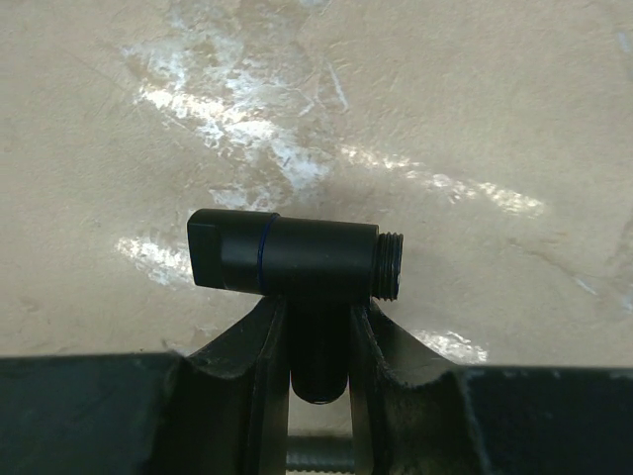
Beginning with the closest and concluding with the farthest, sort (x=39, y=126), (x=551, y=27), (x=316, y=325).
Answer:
(x=316, y=325), (x=551, y=27), (x=39, y=126)

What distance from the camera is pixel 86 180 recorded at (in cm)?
17.5

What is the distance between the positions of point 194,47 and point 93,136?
0.060 metres

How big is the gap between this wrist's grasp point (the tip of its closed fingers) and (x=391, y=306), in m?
0.039

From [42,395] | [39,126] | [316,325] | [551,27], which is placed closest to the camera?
[42,395]

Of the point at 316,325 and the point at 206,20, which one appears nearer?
the point at 316,325

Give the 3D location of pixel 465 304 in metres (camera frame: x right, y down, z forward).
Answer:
(0.061, 0.026, 0.169)

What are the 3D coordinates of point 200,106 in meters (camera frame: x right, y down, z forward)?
(-0.054, -0.059, 0.168)

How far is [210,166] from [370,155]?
0.070 meters

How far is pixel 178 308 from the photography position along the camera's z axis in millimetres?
179

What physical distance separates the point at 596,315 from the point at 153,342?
0.199m

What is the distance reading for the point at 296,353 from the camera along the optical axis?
0.127 metres

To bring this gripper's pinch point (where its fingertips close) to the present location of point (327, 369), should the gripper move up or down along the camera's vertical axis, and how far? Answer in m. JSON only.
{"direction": "down", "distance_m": 0.024}

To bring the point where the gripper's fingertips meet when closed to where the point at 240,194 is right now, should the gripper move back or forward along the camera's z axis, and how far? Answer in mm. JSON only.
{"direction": "forward", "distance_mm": 22}

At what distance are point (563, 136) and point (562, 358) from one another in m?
0.095

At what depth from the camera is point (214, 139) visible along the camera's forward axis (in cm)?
16.9

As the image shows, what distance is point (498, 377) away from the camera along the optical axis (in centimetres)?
3.3

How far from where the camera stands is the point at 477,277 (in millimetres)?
167

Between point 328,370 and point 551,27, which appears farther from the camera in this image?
point 551,27

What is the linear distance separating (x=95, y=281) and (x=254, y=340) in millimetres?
130

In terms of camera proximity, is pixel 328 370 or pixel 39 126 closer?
pixel 328 370

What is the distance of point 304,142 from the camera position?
0.166 meters

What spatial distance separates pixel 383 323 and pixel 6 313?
19.0cm

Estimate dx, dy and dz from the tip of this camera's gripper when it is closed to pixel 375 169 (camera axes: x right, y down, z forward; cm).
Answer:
(2.3, -4.9, 1.6)

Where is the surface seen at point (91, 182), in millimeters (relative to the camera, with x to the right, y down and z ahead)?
(-106, -28, 175)

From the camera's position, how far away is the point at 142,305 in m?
0.180

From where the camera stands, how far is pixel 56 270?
0.181m
